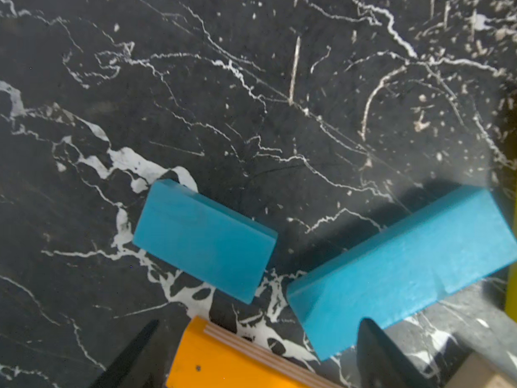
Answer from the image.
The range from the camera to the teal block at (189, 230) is five inches.
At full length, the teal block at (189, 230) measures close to two inches.
